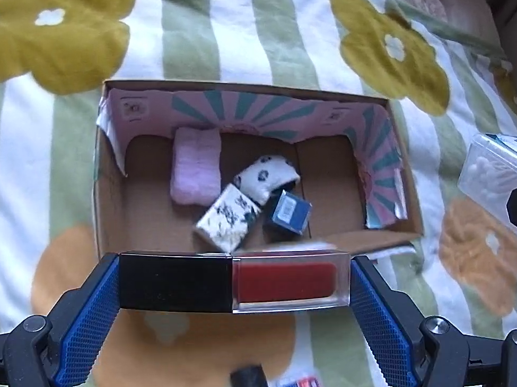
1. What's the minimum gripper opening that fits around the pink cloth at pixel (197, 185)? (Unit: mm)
It measures about 49 millimeters.
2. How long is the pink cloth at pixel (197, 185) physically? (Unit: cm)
Looks like 8 centimeters.
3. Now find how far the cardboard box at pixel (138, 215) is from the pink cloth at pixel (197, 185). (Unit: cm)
Roughly 7 centimeters in a straight line.
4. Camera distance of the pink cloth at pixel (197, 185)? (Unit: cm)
34 centimeters or so.
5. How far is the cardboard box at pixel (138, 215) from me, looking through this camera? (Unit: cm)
33 centimeters or so.
